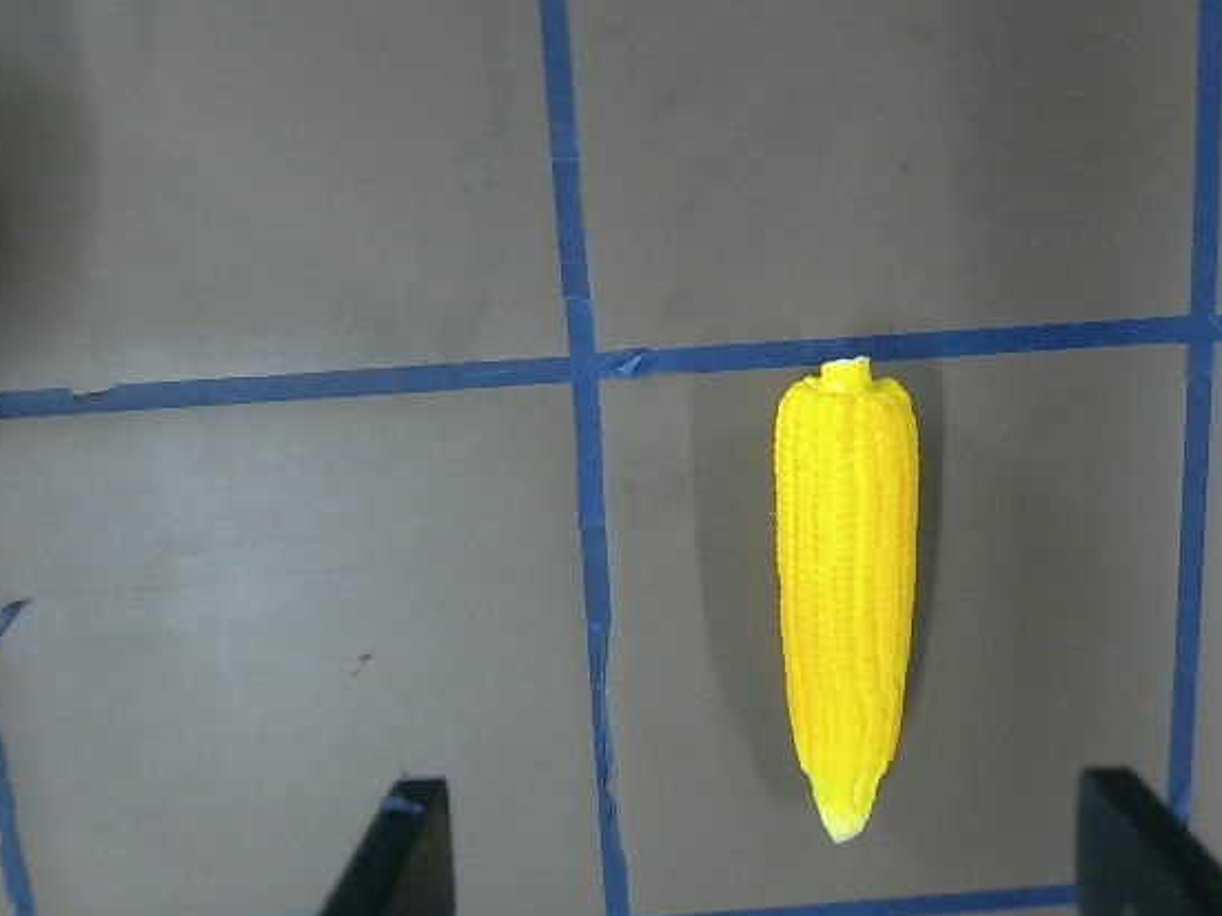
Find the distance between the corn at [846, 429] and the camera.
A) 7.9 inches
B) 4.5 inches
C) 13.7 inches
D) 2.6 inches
C
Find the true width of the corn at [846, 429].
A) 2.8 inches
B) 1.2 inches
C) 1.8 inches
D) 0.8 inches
C
